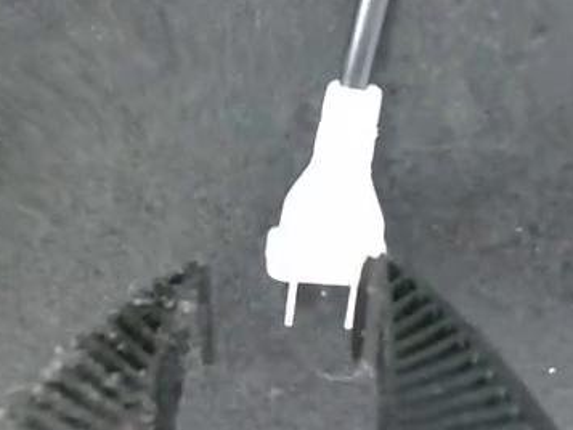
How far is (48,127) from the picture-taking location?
0.139m

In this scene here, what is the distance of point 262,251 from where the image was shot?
0.507ft

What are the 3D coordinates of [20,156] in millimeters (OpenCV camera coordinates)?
(-53, -12, 142)

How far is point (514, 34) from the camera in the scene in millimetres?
128

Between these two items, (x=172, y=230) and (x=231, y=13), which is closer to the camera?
(x=231, y=13)

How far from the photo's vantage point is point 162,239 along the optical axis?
154 millimetres

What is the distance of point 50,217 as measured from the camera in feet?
0.493

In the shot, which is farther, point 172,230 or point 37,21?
point 172,230

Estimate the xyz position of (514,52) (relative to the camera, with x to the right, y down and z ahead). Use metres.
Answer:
(0.040, -0.029, 0.130)

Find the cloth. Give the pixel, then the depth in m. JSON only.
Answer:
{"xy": [0, 24], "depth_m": 0.128}

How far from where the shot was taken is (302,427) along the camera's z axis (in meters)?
0.183

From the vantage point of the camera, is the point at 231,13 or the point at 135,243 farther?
the point at 135,243

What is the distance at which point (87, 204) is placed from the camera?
14.9cm

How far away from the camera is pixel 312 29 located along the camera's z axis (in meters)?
0.128

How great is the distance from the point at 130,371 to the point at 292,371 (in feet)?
0.250

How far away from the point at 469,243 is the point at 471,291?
13mm

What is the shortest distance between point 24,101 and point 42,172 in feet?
0.051
